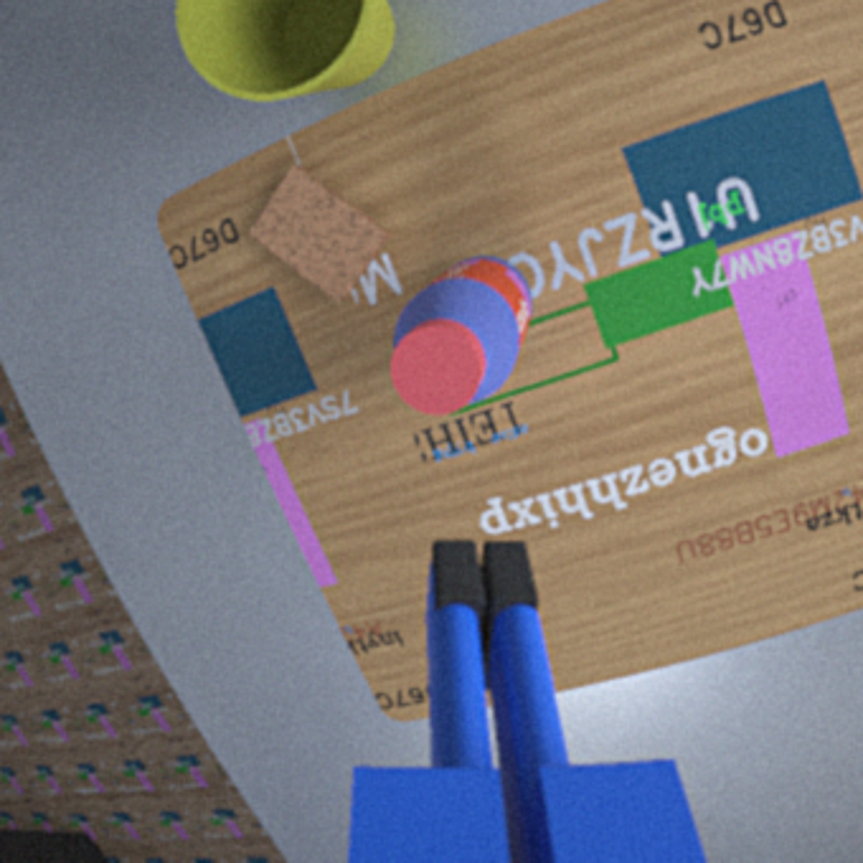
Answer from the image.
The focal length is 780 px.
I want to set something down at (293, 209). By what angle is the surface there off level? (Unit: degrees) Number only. 0
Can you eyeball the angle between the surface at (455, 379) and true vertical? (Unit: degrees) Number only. 90
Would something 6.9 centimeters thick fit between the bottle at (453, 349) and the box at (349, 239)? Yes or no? No
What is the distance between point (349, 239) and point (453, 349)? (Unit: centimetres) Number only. 14.0
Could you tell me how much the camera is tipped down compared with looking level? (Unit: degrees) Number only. 68
